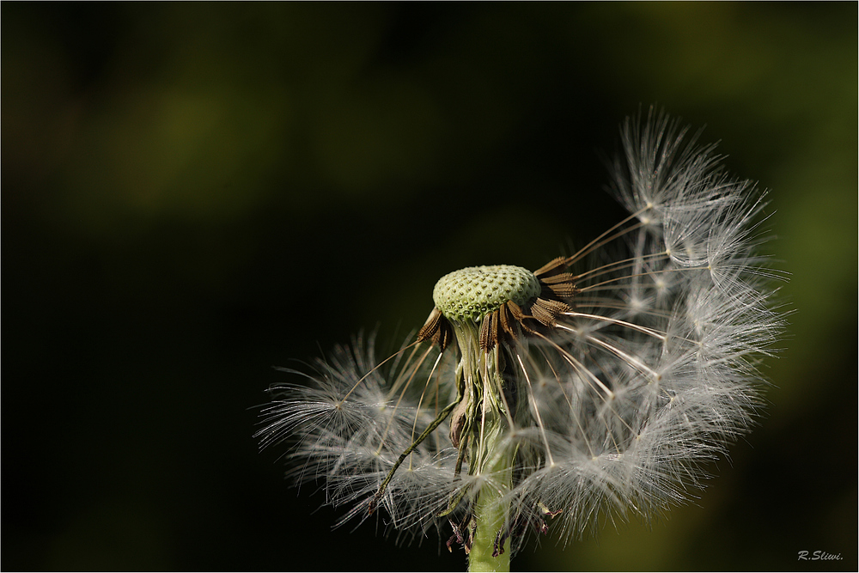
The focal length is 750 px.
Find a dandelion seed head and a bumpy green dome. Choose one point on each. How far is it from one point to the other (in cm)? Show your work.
Dandelion seed head: at (558, 372), depth ≈ 7.1 cm
Bumpy green dome: at (483, 290), depth ≈ 5.8 cm
Gap across the image ≈ 1.1 cm
Depth gap = 7.1 - 5.8 = 1.3 cm
Total distance = √(gap across the image² + depth gap²) = √(1.1² + 1.3²) = 1.7 cm
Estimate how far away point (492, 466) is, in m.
0.06
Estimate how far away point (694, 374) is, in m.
0.06
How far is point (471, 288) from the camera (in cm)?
5.9
